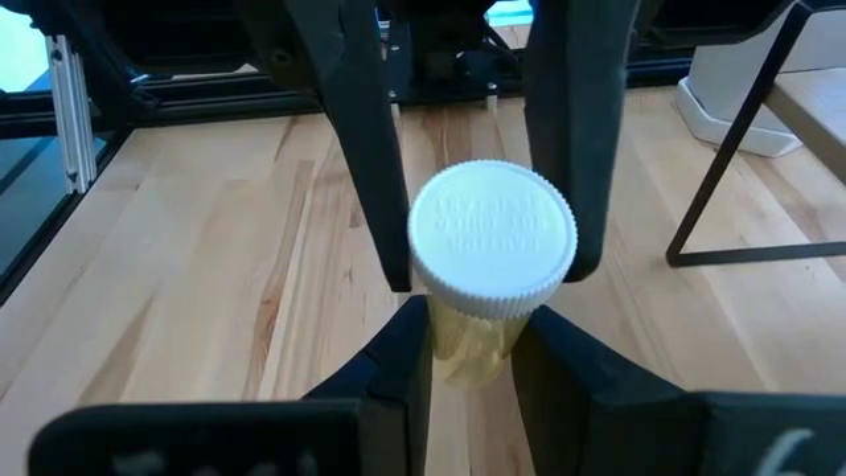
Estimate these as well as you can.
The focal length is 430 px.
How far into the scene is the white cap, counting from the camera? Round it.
approximately 0.07 m

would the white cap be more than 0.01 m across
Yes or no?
yes

